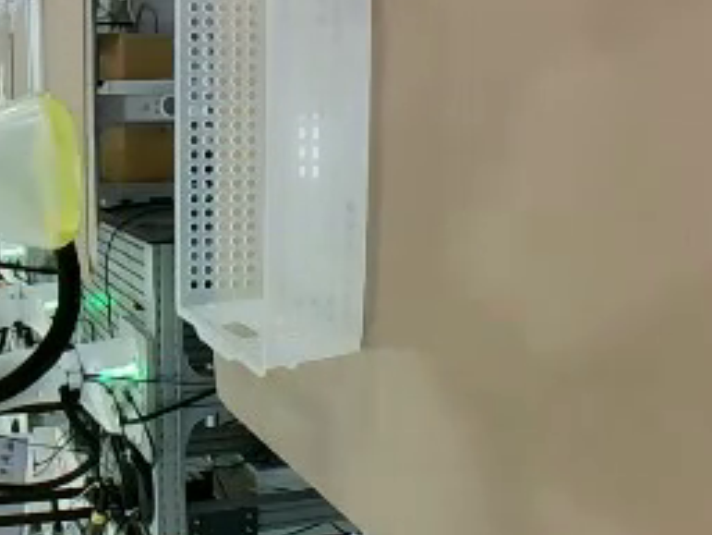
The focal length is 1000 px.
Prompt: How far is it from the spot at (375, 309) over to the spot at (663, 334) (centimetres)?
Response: around 27.5 centimetres

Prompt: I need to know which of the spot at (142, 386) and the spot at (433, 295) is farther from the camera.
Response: the spot at (142, 386)

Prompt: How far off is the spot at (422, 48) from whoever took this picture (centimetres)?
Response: around 58.1 centimetres

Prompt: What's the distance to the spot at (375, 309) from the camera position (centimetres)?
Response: around 65.8 centimetres

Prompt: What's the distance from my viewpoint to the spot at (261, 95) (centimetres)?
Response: around 78.2 centimetres

